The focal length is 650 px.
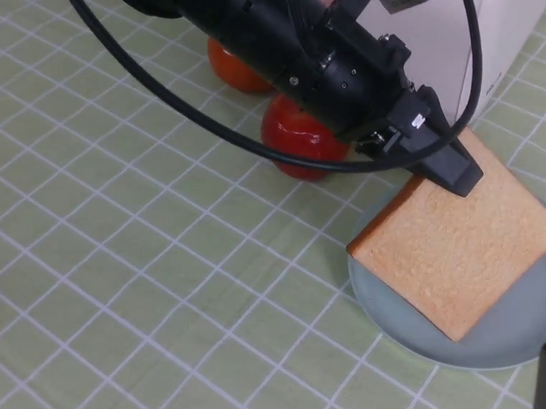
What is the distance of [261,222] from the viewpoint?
0.58m

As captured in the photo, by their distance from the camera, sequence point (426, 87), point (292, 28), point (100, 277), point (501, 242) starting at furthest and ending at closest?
point (100, 277)
point (501, 242)
point (426, 87)
point (292, 28)

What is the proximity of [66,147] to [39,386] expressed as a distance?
10.14 inches

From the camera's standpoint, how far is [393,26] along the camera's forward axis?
1.835 feet

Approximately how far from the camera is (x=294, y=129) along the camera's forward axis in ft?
1.82

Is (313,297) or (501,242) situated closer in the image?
(501,242)

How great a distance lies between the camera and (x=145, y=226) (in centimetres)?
58.9

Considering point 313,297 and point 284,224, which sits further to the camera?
point 284,224

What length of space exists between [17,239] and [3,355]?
11.5 centimetres

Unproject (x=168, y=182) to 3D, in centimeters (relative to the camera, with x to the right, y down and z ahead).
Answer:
(-9.7, -2.0, 62.1)

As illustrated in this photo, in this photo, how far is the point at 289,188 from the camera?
0.60 meters

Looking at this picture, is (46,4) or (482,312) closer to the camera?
(482,312)

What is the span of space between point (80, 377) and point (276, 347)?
14.9 centimetres

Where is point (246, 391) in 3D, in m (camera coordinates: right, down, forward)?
(-0.019, 0.137, 0.475)

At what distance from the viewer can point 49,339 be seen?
0.52 m

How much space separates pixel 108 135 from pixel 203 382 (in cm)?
29.7

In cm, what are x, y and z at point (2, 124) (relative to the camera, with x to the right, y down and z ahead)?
(-27.5, -8.1, 69.8)

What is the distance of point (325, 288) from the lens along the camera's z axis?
52.6 cm

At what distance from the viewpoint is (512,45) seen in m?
0.60

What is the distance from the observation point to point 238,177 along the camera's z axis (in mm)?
616

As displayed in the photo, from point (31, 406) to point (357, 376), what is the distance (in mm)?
240

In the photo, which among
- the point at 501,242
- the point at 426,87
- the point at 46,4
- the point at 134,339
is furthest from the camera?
the point at 46,4

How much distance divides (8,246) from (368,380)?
1.101 feet
